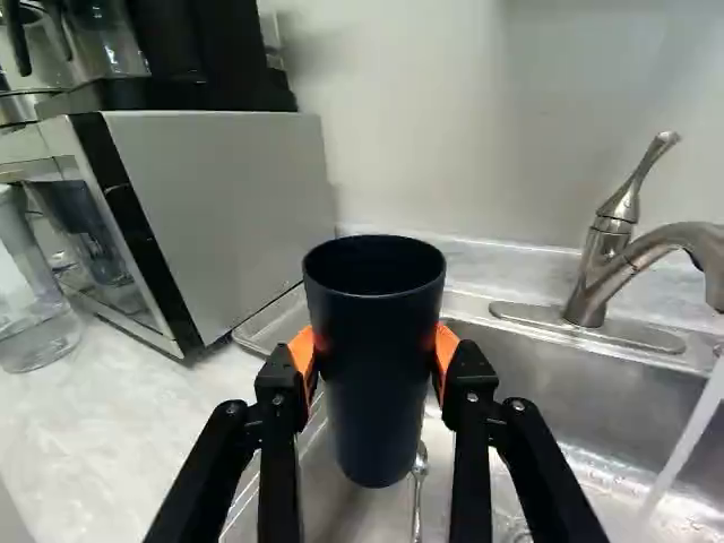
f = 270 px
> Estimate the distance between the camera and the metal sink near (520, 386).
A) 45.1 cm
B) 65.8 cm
A
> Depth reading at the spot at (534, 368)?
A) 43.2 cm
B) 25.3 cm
A
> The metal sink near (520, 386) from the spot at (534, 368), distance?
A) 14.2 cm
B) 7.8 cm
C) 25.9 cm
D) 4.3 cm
D
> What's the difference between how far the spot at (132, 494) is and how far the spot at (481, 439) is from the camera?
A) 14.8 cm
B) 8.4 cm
A
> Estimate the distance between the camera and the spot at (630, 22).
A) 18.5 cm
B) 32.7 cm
B
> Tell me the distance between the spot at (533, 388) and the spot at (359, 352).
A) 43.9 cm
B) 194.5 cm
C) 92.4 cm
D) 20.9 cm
A
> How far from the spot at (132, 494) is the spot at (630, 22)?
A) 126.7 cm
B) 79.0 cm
B
